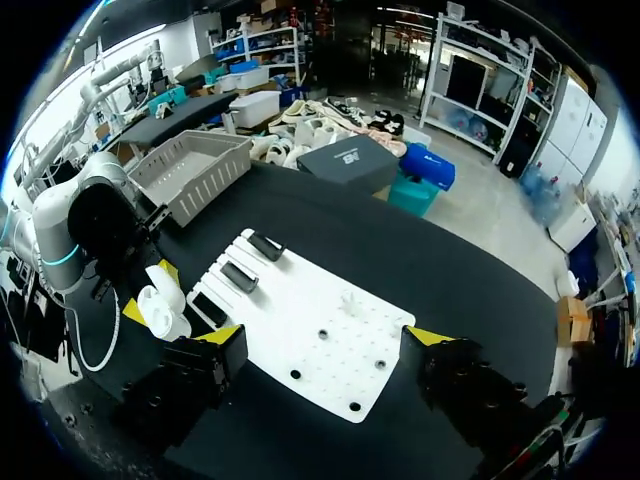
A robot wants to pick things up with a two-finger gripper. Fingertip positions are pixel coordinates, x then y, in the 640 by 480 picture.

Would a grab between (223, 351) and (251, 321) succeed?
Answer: No

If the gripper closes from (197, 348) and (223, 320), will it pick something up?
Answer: No

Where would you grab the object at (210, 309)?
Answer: [[206, 324], [223, 300]]

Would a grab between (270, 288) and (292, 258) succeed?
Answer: No

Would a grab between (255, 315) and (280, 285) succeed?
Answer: No

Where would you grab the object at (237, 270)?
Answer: [[234, 294], [252, 271]]

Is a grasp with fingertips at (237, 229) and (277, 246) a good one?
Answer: No

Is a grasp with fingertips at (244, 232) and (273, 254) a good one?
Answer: No

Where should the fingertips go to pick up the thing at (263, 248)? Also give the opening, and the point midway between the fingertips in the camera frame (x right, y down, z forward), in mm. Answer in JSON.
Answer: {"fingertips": [[259, 262], [275, 240]], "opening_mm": 44, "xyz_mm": [-84, 0, 305]}

